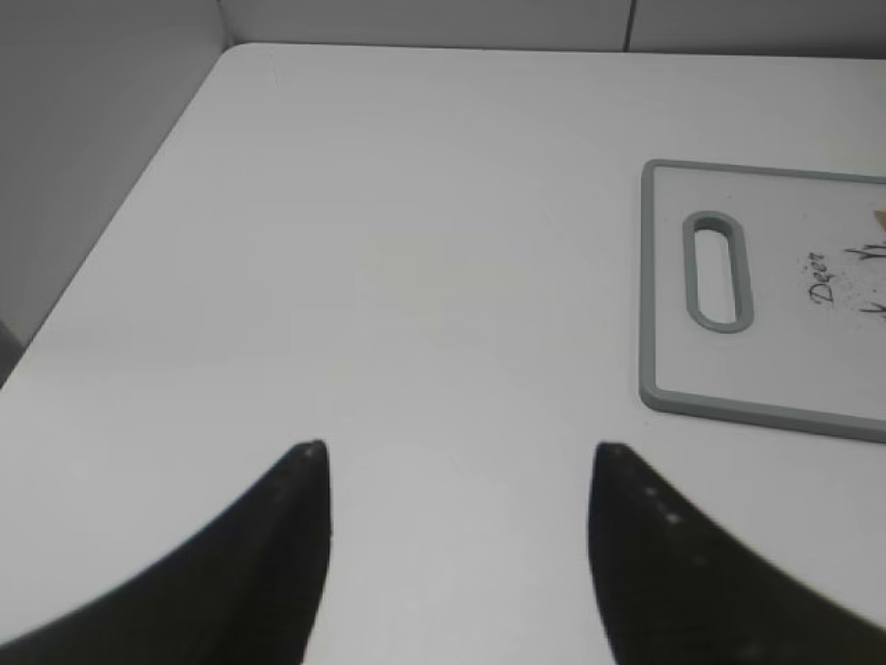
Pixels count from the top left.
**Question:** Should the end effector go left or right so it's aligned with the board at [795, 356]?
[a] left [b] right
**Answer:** b

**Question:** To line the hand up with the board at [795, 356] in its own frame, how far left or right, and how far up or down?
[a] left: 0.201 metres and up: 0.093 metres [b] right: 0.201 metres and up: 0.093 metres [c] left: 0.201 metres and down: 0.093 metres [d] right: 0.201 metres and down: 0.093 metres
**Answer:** d

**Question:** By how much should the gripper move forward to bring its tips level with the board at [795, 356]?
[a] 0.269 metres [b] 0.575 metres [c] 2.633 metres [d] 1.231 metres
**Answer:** a

